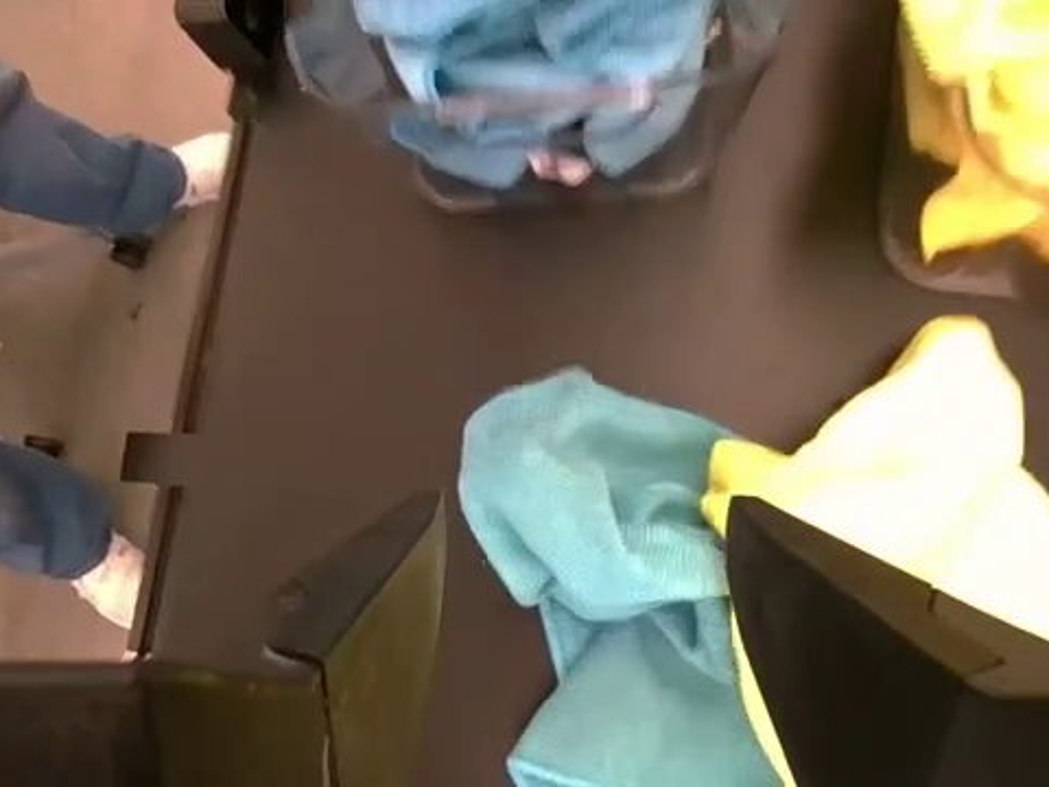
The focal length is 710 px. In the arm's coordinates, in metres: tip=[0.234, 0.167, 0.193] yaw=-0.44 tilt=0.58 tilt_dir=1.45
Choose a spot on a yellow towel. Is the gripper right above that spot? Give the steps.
Yellow towel: at (918, 492)
Spot straight below the gripper: (631, 523)
Error right in the picture ≈ 0.085 m
Error up in the picture ≈ 0.009 m
Picture right, in the arm's axes = (cos(yaw), sin(yaw)) = (cos(-0.44), sin(-0.44)) = (0.905, -0.426)
Picture up, in the arm's axes = (-sin(yaw), cos(yaw)) = (0.426, 0.905)
Move = error right × picture right + error up × picture up = 0.085 × (0.905, -0.426) + 0.009 × (0.426, 0.905) = (0.081, -0.028) m
Target = tip + move = (0.234, 0.167) + (0.081, -0.028) = (0.315, 0.139) m
Distance to move = √(0.081² + (-0.028)²) = 0.086 m
Lined up (within 0.02 m)? 0.086 ≥ 0.02, so no
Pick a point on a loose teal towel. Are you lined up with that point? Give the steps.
Loose teal towel: at (586, 525)
Spot straight below the gripper: (631, 523)
Error right in the picture ≈ -0.013 m
Error up in the picture ≈ -0.001 m
Picture right, in the arm's axes = (cos(yaw), sin(yaw)) = (cos(-0.44), sin(-0.44)) = (0.905, -0.426)
Picture up, in the arm's axes = (-sin(yaw), cos(yaw)) = (0.426, 0.905)
Move = error right × picture right + error up × picture up = -0.013 × (0.905, -0.426) + (-0.001) × (0.426, 0.905) = (-0.012, 0.005) m
Target = tip + move = (0.234, 0.167) + (-0.012, 0.005) = (0.222, 0.172) m
Distance to move = √((-0.012)² + 0.005²) = 0.013 m
Lined up (within 0.02 m)? 0.013 < 0.02, so yes
